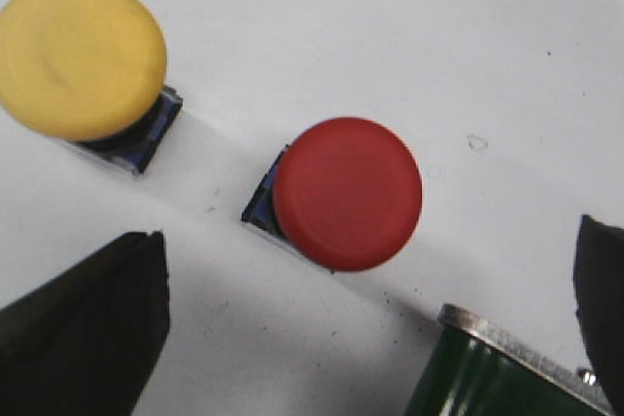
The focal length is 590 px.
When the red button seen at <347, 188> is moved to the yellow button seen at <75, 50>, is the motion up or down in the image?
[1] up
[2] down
1
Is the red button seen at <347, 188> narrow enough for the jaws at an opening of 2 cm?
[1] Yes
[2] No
2
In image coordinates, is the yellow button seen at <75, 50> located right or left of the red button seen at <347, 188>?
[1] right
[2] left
2
